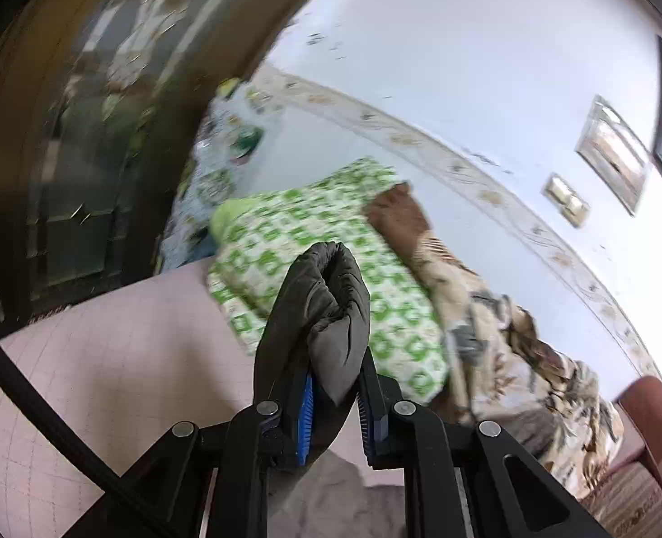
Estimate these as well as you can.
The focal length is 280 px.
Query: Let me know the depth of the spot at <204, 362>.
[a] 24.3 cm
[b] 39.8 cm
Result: b
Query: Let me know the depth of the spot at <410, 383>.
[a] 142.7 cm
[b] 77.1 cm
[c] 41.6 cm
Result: c
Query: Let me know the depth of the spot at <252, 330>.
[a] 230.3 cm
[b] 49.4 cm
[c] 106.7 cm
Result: b
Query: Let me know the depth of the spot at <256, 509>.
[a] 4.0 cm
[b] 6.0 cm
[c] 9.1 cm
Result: a
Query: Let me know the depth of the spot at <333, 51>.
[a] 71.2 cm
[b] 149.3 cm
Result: a
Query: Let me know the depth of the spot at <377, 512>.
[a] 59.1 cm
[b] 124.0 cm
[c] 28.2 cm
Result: c
